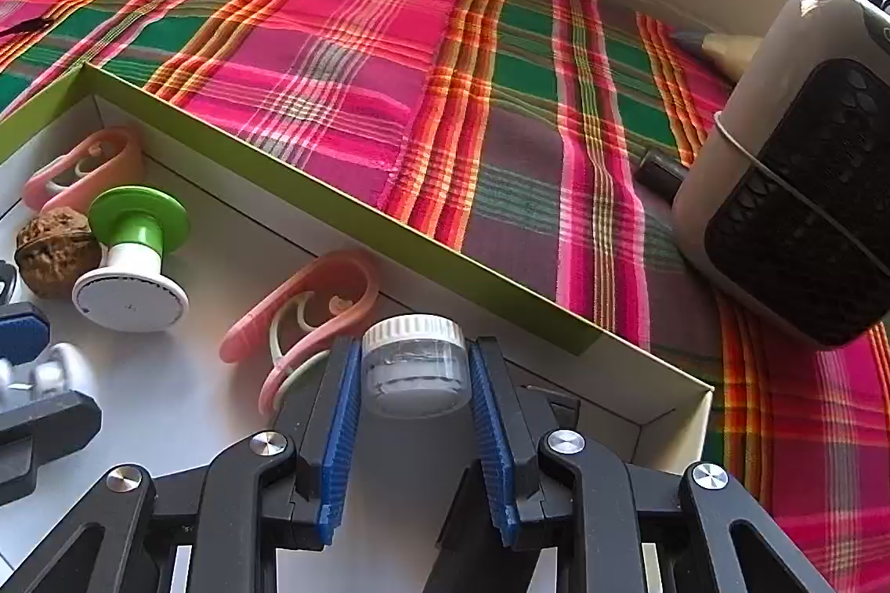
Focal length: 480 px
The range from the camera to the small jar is 105 millimeters.
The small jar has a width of 25 millimeters.
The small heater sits 130 millimeters from the camera.
